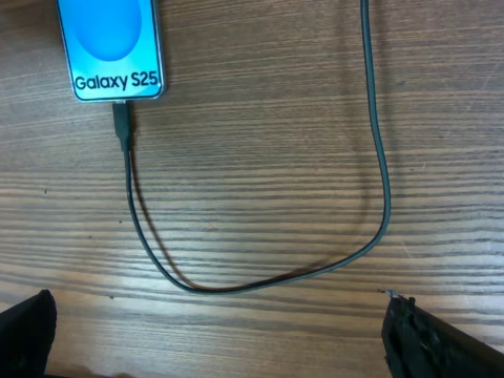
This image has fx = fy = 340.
How far does the camera sit from the phone, in centimeters? Number only.
Answer:
21.8
What left/right and up/down correction puts the phone dead ahead of the jaws, in centimeters?
Answer:
7.2 to the left, 7.5 up
